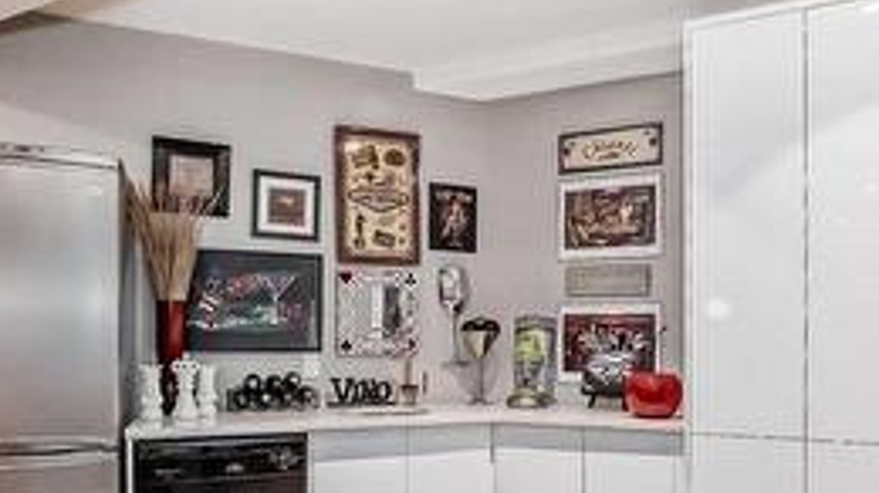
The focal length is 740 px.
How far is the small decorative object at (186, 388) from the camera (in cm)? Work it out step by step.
Endpoints: (185, 356), (185, 421)
Real size ≈ 27.8 cm
Apparent size = 421 - 356 = 65 px
Depth = focal length · real size / apparent size = 740 · 27.8 / 65 = 316.5 cm
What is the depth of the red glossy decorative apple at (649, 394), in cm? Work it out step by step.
Endpoints: (623, 394), (683, 394)
Real size ≈ 26.5 cm
Apparent size = 683 - 623 = 60 px
Depth = focal length · real size / apparent size = 740 · 26.5 / 60 = 326.8 cm
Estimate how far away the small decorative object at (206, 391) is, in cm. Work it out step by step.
Endpoints: (206, 363), (206, 419)
Real size ≈ 24.7 cm
Apparent size = 419 - 363 = 56 px
Depth = focal length · real size / apparent size = 740 · 24.7 / 56 = 326.4 cm
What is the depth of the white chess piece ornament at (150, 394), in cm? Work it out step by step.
Endpoints: (149, 364), (150, 425)
Real size ≈ 26.2 cm
Apparent size = √((150 - 149)² + (425 - 364)²) = 61 px
Depth = focal length · real size / apparent size = 740 · 26.2 / 61 = 317.8 cm
